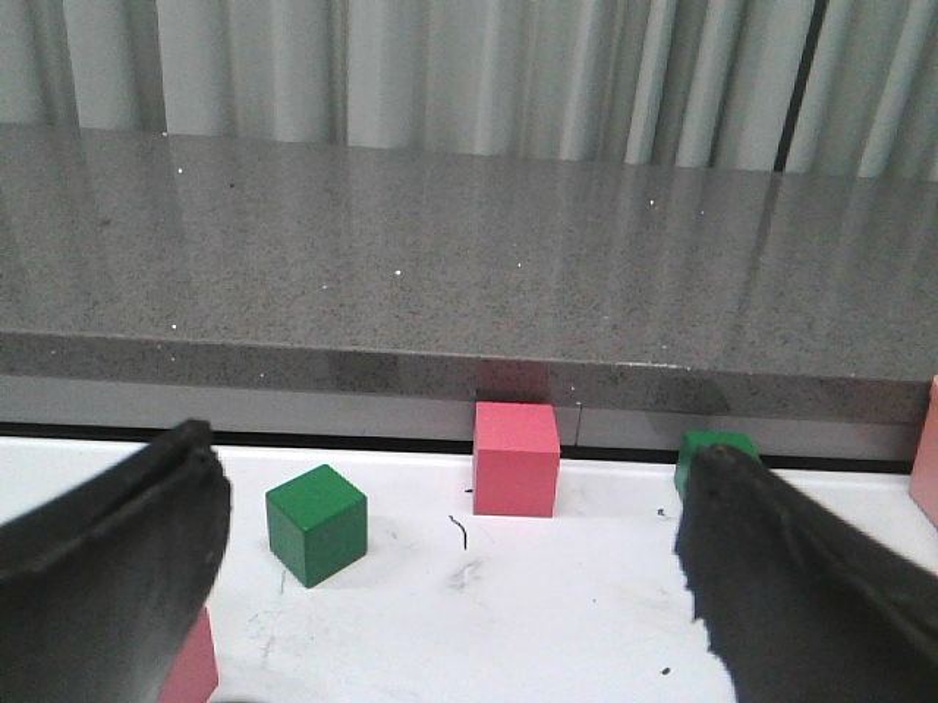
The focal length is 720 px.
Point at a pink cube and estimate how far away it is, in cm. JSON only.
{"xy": [516, 450], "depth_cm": 50.7}
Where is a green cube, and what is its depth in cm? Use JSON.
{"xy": [317, 513], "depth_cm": 45.3}
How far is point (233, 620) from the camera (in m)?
0.438
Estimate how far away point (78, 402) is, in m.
0.579
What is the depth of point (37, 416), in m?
0.587
